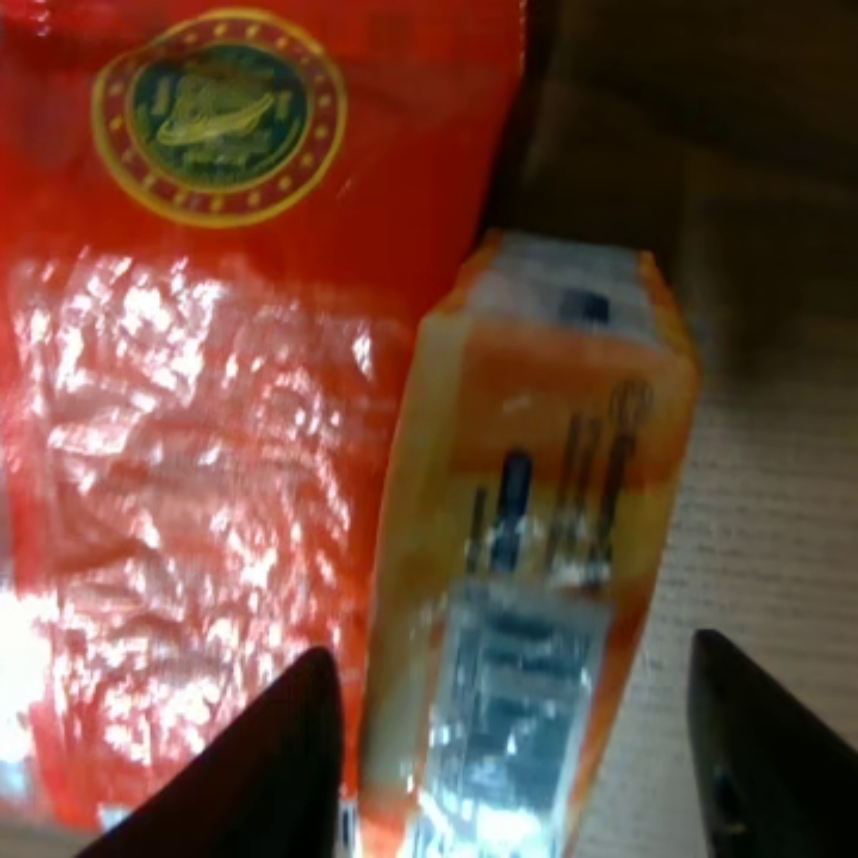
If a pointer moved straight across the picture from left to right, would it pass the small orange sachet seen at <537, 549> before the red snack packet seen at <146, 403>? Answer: no
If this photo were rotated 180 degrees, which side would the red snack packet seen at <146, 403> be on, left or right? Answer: right
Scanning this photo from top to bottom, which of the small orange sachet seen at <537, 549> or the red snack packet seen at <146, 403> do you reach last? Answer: the small orange sachet
